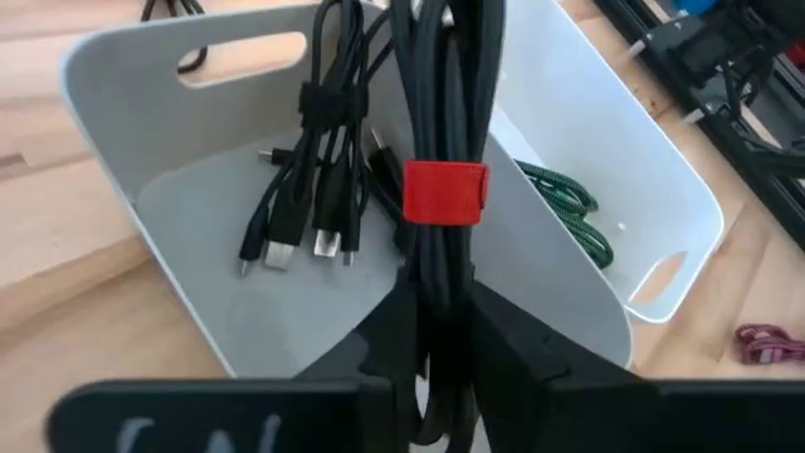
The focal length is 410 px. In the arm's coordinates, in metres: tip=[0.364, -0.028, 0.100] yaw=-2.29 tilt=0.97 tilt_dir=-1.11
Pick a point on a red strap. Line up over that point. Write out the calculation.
Red strap: pixel (443, 193)
Going straight down, the gripper lands at: (321, 368)
Error right in the picture ≈ -0.018 m (measured parallel to the ground, though from here the point appears right of the landing spot)
Error up in the picture ≈ 0.010 m
Picture right, in the arm's axes = (cos(yaw), sin(yaw)) = (cos(-2.29), sin(-2.29)) = (-0.659, -0.752)
Picture up, in the arm's axes = (-sin(yaw), cos(yaw)) = (0.752, -0.659)
Move = error right · picture right + error up · picture up = -0.018 · (-0.659, -0.752) + 0.010 · (0.752, -0.659) = (0.019, 0.007) m
New position = tip + move = (0.364, -0.028) + (0.019, 0.007) = (0.383, -0.021) m
Length of the move = √(0.019² + 0.007²) = 0.02025 m
Lined up before moving (within 0.02 m)? 0.02025 ≥ 0.02, so no
